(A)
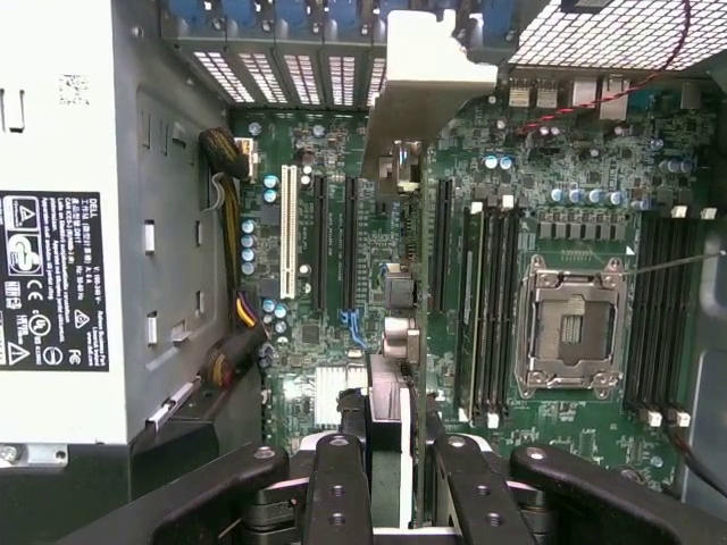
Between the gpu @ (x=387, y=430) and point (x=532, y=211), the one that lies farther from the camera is point (x=532, y=211).
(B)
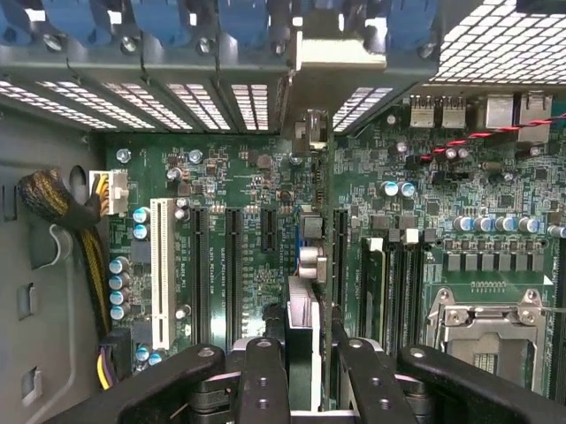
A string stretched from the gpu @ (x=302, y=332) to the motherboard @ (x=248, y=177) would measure 4.3 inches.
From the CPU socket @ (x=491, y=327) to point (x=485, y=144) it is 4.4 inches.
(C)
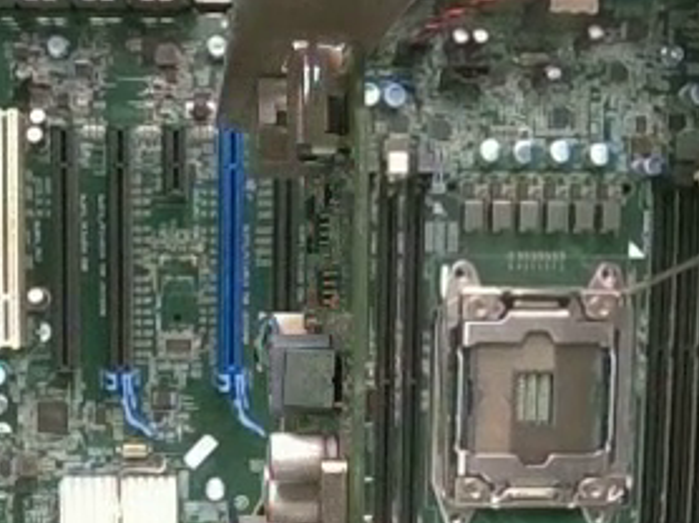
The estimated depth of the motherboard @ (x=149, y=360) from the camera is 14.3 inches.
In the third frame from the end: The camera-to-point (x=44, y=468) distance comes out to 6.5 inches.
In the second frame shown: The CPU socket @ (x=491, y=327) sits 8.3 inches from the camera.
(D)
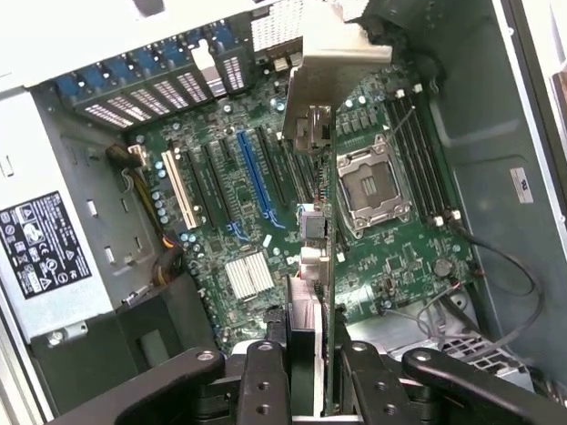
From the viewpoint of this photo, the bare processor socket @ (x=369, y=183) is 15.6 inches away.
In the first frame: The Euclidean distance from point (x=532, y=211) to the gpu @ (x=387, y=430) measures 9.1 inches.
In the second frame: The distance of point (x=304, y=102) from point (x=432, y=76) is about 1.6 inches.
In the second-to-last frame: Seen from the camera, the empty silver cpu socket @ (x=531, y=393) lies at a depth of 15.2 inches.
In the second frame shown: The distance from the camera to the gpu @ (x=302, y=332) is 4.7 inches.
